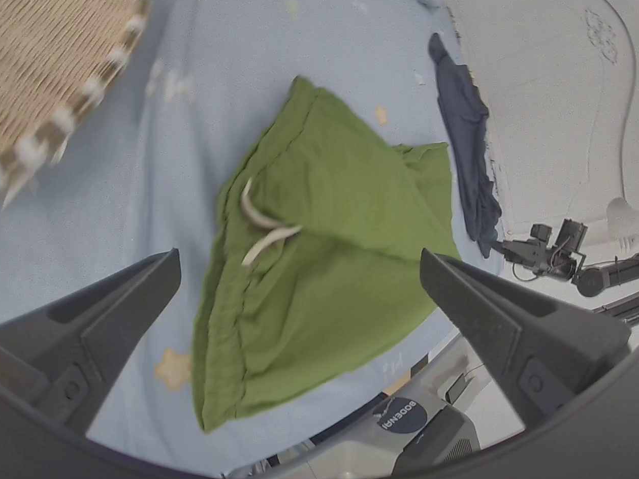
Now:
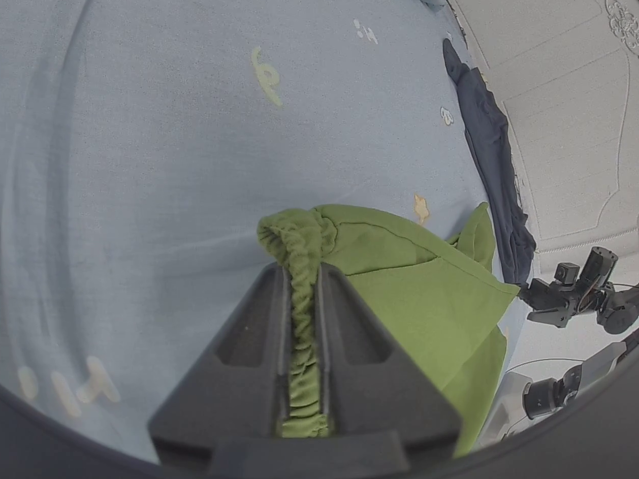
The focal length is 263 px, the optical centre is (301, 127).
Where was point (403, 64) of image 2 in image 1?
[386, 32]
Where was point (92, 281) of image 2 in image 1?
[201, 50]
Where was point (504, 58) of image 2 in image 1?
[492, 60]
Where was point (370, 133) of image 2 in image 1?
[350, 55]
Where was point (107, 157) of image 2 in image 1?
[218, 10]
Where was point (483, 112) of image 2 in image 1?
[463, 96]
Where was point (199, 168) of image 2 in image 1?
[256, 29]
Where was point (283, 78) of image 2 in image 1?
[301, 10]
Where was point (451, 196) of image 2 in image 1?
[414, 127]
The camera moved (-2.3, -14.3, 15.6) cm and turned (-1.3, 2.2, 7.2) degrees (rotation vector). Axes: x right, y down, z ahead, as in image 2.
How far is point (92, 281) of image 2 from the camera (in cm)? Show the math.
Same point in image 1: (201, 50)
Lens distortion: too large to triangulate
Depth ≈ 9.2 cm
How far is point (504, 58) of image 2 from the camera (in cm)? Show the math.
Same point in image 1: (492, 60)
Lens distortion: too large to triangulate
Depth ≈ 78.9 cm
